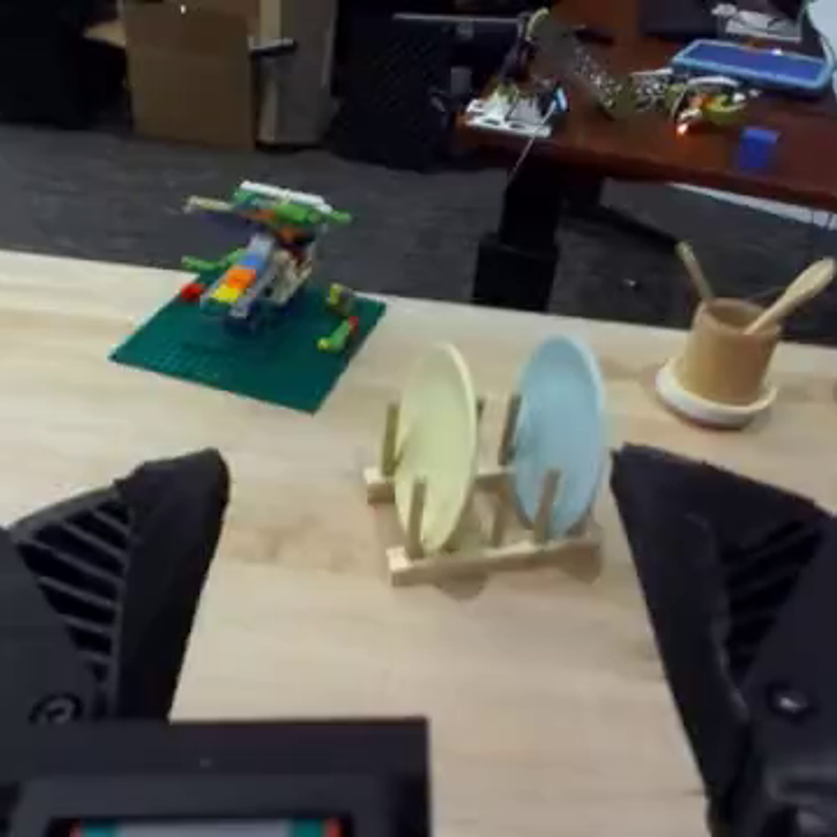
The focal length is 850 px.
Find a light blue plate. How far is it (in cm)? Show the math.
Location: (561, 391)
Opposite edges: (559, 338), (559, 535)
Size in pixels = 535 - 338 = 197 px
Physical size: about 11.1 cm
Depth = focal length * physical size / size in pixels = 850 * 11.1 / 197 = 47.9 cm
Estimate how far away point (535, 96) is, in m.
1.451
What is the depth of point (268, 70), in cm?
314.7
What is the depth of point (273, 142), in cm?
331.9
